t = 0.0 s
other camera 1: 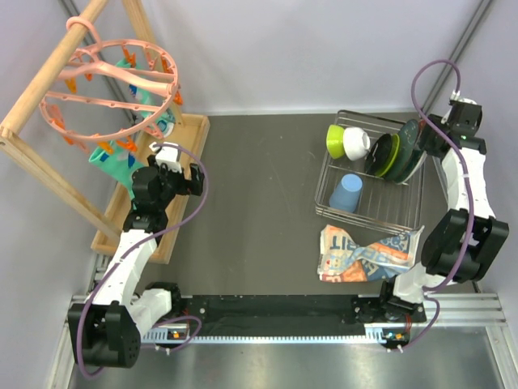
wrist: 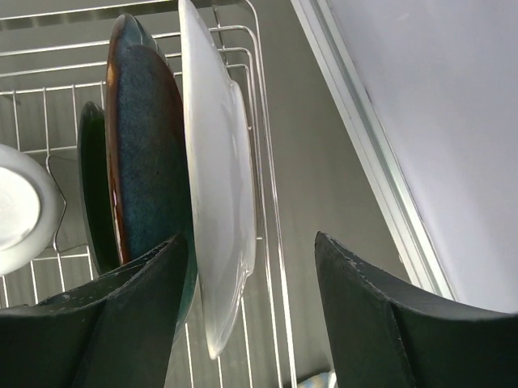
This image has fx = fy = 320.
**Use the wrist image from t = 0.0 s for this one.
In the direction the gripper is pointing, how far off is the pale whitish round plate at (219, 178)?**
0.8 cm.

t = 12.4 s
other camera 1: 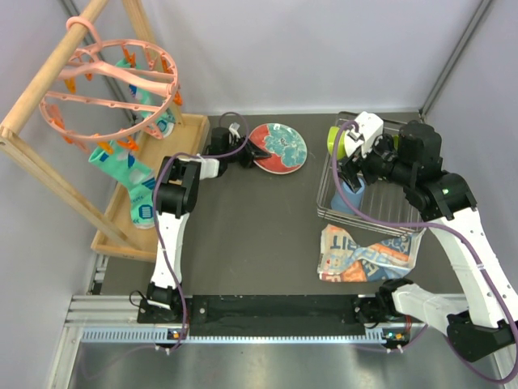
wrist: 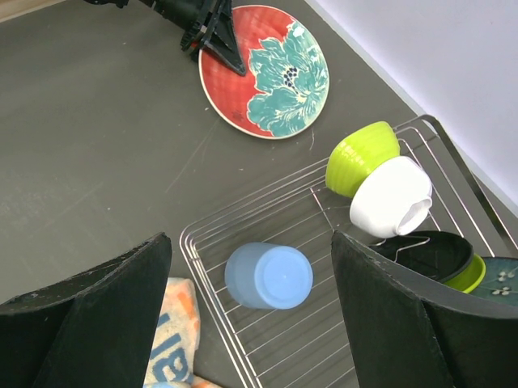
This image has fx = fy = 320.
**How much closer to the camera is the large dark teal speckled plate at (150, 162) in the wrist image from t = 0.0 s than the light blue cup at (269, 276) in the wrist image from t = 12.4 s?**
17.7 cm.

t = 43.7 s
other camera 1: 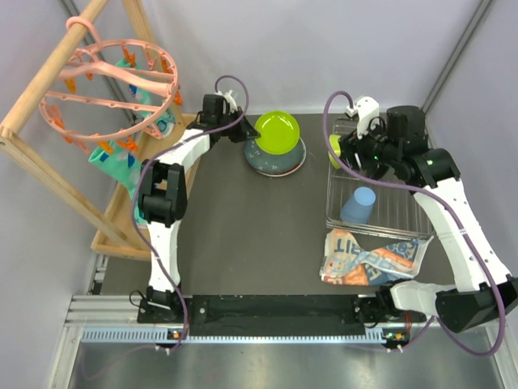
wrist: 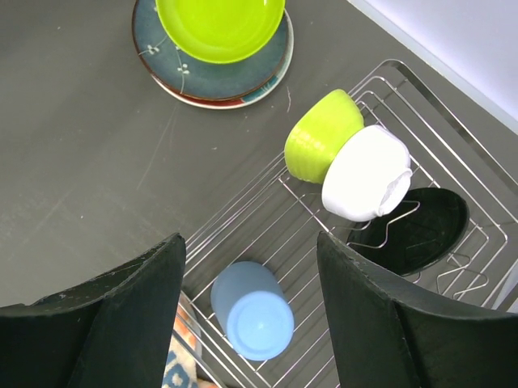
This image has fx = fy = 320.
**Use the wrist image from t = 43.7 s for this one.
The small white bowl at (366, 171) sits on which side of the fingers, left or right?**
Right.

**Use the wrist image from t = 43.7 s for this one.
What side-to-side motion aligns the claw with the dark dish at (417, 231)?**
19.0 cm to the right.

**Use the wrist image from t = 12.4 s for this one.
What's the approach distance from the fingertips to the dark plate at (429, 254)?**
12.2 cm.

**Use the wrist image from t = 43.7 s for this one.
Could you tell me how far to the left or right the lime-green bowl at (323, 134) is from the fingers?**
6.9 cm to the right.

